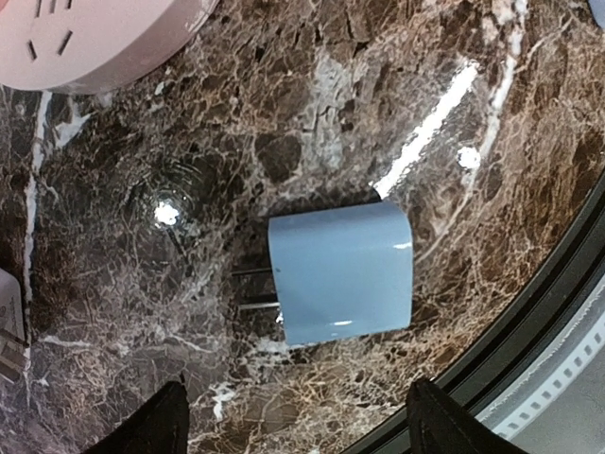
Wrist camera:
[INFO] closer to camera (the point at column 563, row 214 vs the point at column 312, row 65): the point at column 312, row 65
[INFO] the point at column 148, row 164 z distance from camera: 10.6 centimetres
[INFO] the point at column 563, row 214 → the point at column 151, row 363 length: 21.1 centimetres
[INFO] sensor-to-point at column 47, row 410 distance: 15.2 centimetres
[INFO] the point at column 445, row 354 distance from lens: 14.0 centimetres
[INFO] measured depth of the point at column 458, row 309: 13.2 centimetres
